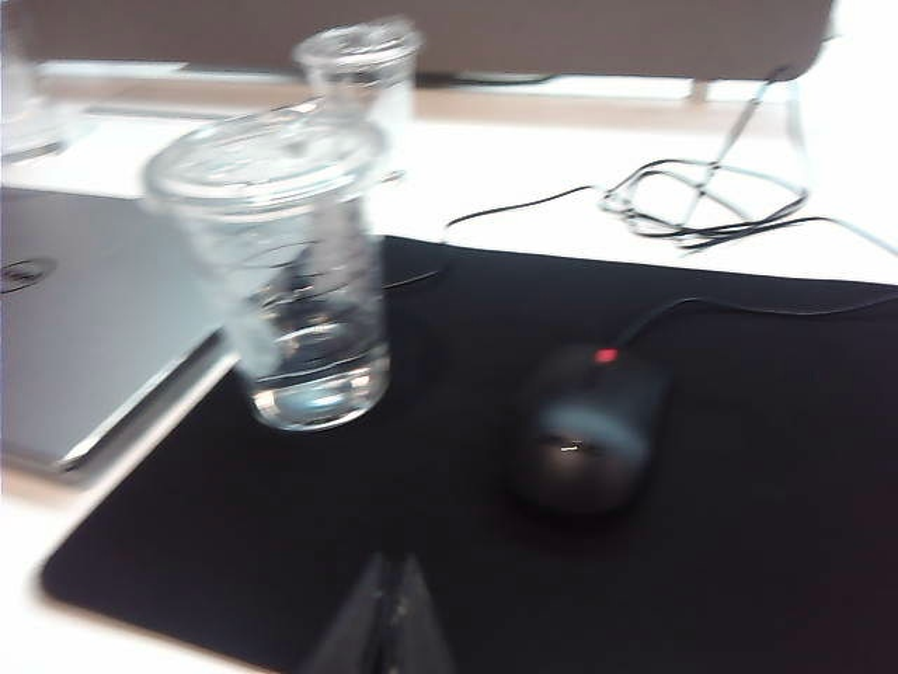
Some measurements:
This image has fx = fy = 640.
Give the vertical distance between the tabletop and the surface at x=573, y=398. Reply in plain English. It's 1.1 inches up.
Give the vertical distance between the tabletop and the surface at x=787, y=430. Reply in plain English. It's 0.0 inches up.
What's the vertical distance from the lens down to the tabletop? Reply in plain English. It's 8.4 inches up.
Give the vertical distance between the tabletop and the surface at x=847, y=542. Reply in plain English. Its height is 0.0 inches.
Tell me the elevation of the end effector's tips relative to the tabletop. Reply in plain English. I'd estimate 5.0 inches.
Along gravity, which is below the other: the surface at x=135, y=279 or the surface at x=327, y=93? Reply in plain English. It's the surface at x=135, y=279.
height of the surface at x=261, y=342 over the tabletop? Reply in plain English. Its height is 2.2 inches.
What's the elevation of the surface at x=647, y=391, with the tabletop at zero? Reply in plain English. Its height is 0.8 inches.
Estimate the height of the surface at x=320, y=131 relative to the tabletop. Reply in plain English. It's 5.0 inches up.
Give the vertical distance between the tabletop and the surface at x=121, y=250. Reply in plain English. It's 0.8 inches up.
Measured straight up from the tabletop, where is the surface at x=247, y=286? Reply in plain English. It's 3.4 inches up.
